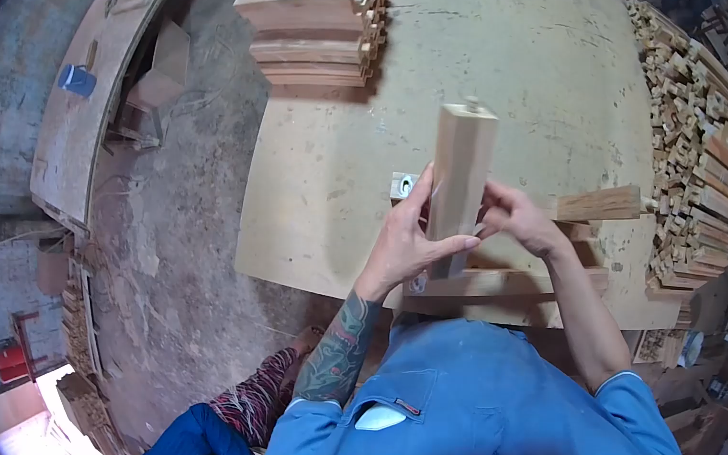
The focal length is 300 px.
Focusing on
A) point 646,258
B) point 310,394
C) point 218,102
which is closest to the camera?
point 310,394

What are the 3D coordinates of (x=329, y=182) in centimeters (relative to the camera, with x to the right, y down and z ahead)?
(-6.9, -8.9, 57.4)

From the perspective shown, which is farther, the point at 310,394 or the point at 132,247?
the point at 132,247

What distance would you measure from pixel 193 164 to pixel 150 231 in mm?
600

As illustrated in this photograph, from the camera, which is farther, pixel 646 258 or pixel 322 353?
pixel 646 258

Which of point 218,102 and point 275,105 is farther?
point 218,102

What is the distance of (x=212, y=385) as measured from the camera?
163.2 cm

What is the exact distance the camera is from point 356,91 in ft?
1.847

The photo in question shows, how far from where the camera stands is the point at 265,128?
58.9 centimetres

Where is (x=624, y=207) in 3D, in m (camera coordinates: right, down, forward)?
(0.345, -0.026, 0.278)

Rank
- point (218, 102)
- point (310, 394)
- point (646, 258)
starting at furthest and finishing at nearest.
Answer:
point (218, 102) > point (646, 258) > point (310, 394)

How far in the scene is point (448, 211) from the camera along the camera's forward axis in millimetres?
307

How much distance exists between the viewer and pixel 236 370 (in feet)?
5.179

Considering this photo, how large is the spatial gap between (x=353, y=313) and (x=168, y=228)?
1.732 metres

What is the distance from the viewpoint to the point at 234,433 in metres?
0.528

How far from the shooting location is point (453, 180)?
0.935 feet

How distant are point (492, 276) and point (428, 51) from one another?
0.487 meters

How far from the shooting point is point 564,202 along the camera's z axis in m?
0.445

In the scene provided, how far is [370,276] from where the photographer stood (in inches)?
13.00

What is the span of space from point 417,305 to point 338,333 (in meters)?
0.250

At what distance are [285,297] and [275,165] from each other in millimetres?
1035

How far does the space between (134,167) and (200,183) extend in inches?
28.09

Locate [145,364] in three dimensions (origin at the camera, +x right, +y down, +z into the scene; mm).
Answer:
(-1861, 1129, 1743)
